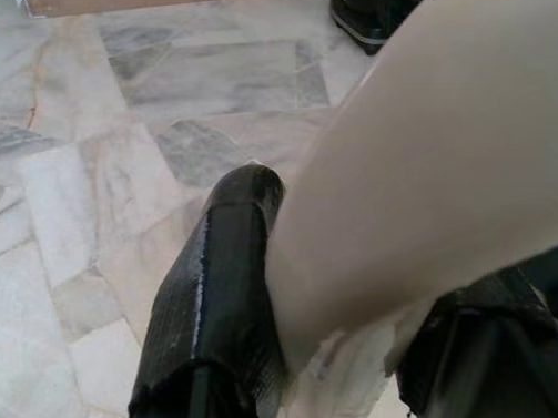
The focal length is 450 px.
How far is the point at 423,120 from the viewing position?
7.5cm

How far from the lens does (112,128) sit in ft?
3.461

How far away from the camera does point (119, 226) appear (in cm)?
90.2

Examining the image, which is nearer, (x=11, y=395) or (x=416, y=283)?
(x=416, y=283)

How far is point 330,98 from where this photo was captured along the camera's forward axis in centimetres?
115.5

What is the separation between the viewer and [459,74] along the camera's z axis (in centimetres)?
7.0

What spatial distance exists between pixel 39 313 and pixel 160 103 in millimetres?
566

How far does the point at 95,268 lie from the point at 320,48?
0.852m

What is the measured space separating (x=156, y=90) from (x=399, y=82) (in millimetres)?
1148

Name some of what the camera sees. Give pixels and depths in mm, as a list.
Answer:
- dustpan (438,141): 74 mm

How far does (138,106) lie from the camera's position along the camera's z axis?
1099 millimetres

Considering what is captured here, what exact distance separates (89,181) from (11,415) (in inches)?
18.22

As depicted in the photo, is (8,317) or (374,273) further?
(8,317)

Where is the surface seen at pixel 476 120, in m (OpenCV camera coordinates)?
(0.030, -0.014, 0.070)

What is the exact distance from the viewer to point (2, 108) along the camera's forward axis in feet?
3.517

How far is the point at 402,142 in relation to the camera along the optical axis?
7.8 centimetres

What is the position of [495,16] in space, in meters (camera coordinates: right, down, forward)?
(0.032, -0.029, 0.067)

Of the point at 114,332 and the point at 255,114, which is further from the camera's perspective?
the point at 255,114
